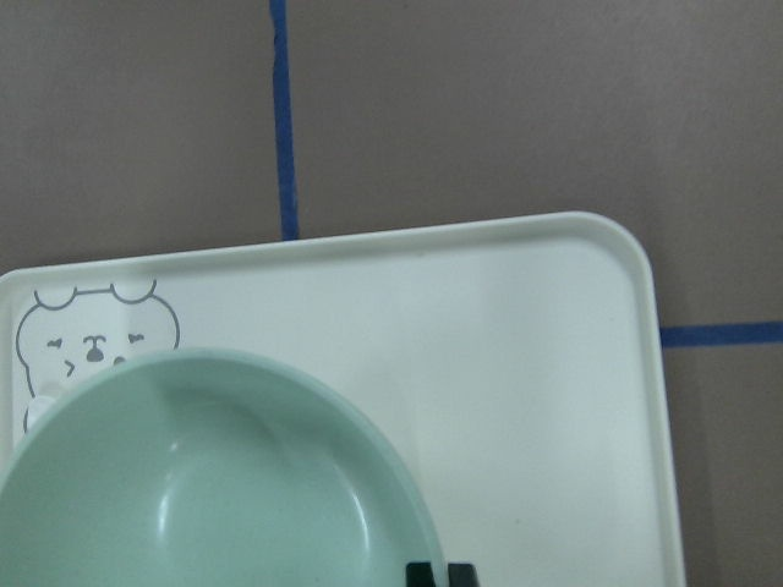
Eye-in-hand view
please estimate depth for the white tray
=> 10.9 inches.
